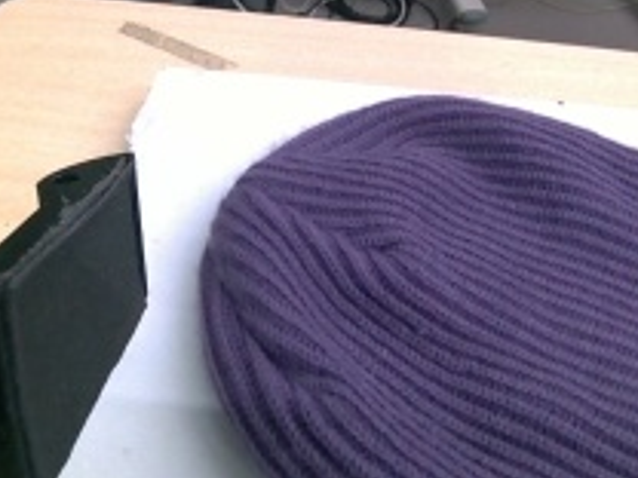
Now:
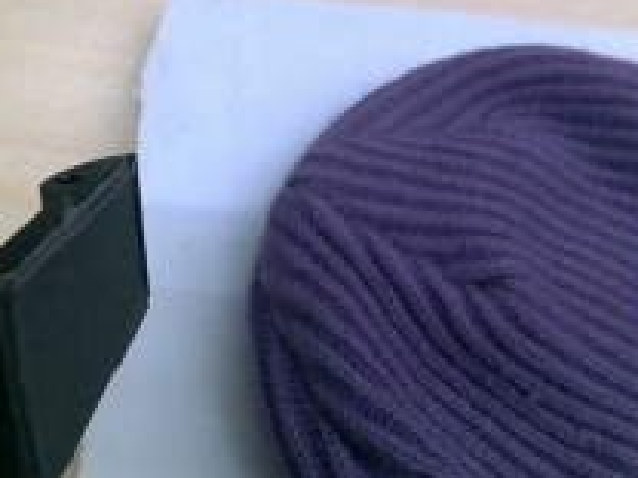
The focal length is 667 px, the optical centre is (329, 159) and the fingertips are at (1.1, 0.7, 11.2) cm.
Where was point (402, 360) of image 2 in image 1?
[314, 300]
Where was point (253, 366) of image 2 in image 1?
[199, 310]
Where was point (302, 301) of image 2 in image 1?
[238, 255]
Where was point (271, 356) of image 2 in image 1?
[212, 296]
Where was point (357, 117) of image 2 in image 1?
[294, 144]
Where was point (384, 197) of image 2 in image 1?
[308, 189]
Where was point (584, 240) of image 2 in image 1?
[473, 230]
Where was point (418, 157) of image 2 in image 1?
[337, 165]
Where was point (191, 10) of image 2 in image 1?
[177, 82]
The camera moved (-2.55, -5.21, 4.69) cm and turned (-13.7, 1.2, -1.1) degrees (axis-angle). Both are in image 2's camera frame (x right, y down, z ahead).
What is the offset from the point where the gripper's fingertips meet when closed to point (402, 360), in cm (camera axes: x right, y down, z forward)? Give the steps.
Match in image 1: (314, 300)
Lens distortion: small
Corrected for the turn = (314, 300) rotated by (13.7, -1.2, 1.1) degrees = (299, 138)
Parallax in y = 138 - 360 = -222 px
Pixels from centre = 138 - 159 = -21 px
Depth = (focal length * move down - pixels from centre * move ahead) / parallax = (667 * (-5.21) - (-21) * 4.69) / (-222) = (-3475.07 - (-98.49)) / (-222) = -3376.58 / (-222) = 15.2 cm
Right of the camera = (x - centre x) * depth / focal length = (402 - 329) * 15.2 / 667 = 1.7 cm
Down from the camera = (y - centre y) * depth / focal length = (360 - 159) * 15.2 / 667 = 4.6 cm
Offset = (right, down, depth) - fingertips = (1.7, 4.6, 15.2) - (1.1, 0.7, 11.2) = (0.6, 3.9, 4.0) cm
Between the fingers? no
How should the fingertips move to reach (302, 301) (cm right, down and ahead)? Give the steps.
Match in image 1: (238, 255)
Lens distortion: small
Corrected for the turn = (238, 255) rotated by (13.7, -1.2, 1.1) degrees = (224, 93)
Parallax in y = 93 - 301 = -208 px
Pixels from centre = 93 - 159 = -66 px
Depth = (focal length * move down - pixels from centre * move ahead) / parallax = (667 * (-5.21) - (-66) * 4.69) / (-208) = (-3475.07 - (-309.54)) / (-208) = -3165.53 / (-208) = 15.2 cm
Right of the camera = (x - centre x) * depth / focal length = (302 - 329) * 15.2 / 667 = -0.6 cm
Down from the camera = (y - centre y) * depth / focal length = (301 - 159) * 15.2 / 667 = 3.2 cm
Offset = (right, down, depth) - fingertips = (-0.6, 3.2, 15.2) - (1.1, 0.7, 11.2) = (-1.7, 2.5, 4.0) cm
Between the fingers? no
